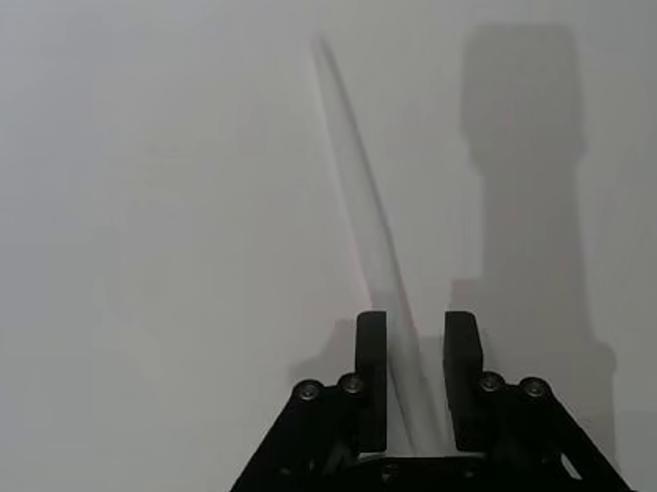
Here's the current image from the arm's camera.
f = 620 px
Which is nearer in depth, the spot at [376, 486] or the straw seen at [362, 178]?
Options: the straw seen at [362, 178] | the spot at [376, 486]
the spot at [376, 486]
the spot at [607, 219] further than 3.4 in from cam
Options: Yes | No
Yes
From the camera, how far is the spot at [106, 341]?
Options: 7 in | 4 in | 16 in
7 in
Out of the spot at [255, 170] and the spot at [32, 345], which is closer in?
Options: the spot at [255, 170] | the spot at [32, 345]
the spot at [32, 345]
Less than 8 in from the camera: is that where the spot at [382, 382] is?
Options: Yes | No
Yes
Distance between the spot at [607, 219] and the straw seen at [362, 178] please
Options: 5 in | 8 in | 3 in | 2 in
3 in
